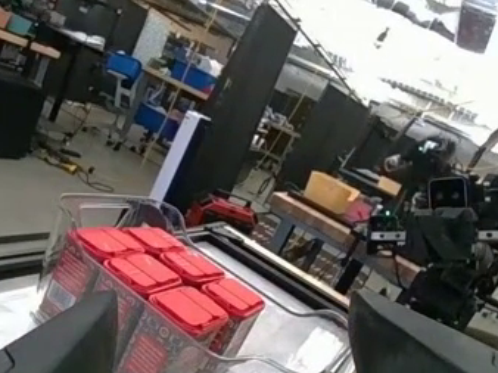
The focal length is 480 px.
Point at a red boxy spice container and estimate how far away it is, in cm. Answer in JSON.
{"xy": [164, 357], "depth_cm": 34.5}
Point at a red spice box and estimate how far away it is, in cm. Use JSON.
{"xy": [108, 243], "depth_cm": 40.8}
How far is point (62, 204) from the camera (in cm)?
41.2
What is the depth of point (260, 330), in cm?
60.0
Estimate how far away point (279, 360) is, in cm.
54.9
